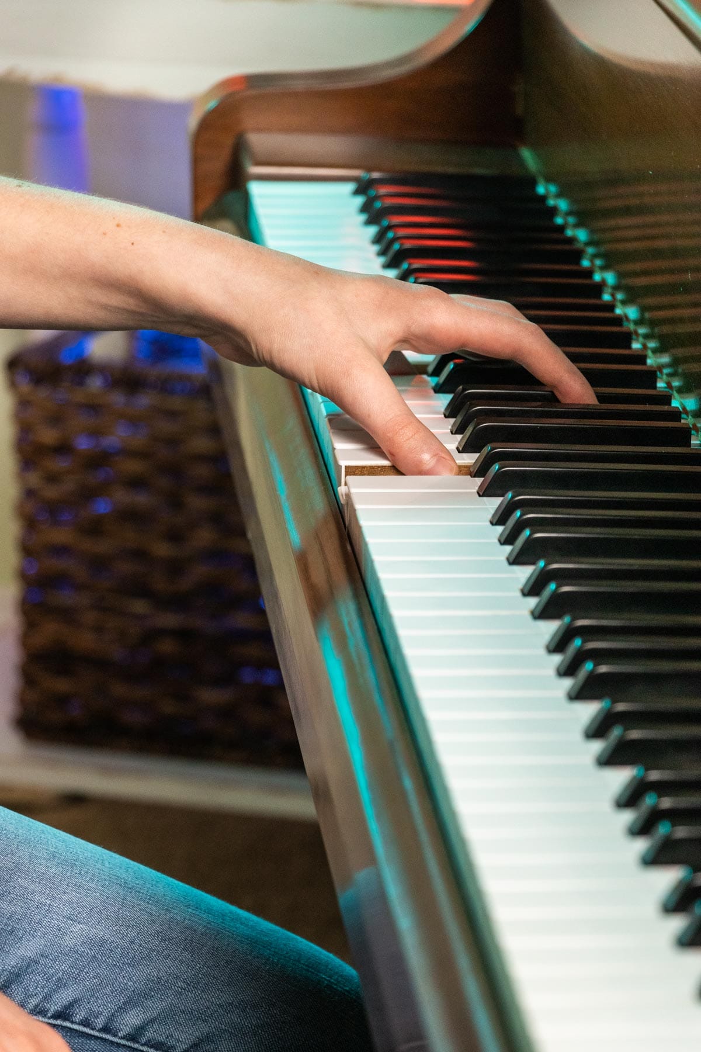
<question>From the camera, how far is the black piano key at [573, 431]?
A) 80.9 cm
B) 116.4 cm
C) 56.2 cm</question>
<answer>A) 80.9 cm</answer>
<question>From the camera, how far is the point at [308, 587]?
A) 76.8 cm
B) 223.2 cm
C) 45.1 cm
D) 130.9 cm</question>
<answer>A) 76.8 cm</answer>
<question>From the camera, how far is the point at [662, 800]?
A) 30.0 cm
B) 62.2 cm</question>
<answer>B) 62.2 cm</answer>
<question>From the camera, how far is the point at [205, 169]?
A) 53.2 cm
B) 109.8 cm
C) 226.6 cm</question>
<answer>B) 109.8 cm</answer>
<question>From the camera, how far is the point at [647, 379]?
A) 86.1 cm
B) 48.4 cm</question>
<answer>A) 86.1 cm</answer>
